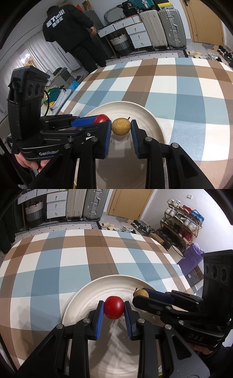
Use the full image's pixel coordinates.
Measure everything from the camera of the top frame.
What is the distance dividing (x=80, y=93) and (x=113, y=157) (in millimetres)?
316

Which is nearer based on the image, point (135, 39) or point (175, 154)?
point (175, 154)

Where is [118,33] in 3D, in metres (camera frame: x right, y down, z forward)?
(-0.064, -1.635, 1.710)

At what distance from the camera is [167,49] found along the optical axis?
1257mm

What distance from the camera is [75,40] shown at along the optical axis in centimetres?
84.1

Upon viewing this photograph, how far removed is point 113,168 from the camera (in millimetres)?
121

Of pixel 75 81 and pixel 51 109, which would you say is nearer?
pixel 51 109

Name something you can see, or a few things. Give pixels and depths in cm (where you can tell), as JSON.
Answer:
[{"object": "red fruit", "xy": [101, 118], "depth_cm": 14.8}, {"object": "stem", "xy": [129, 118]}]

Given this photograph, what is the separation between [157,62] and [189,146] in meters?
0.276

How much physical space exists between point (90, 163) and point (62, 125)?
126 millimetres

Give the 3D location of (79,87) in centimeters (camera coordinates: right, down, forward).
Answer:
(-21.6, -7.1, 42.7)

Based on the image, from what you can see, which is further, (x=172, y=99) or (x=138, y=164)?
(x=172, y=99)

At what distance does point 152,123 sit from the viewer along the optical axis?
13.3cm

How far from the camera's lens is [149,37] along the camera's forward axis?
1.276 m

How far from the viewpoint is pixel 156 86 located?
0.690 feet

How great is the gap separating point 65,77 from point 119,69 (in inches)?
63.13

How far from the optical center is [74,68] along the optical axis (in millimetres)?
3201

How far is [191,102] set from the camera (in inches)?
5.47
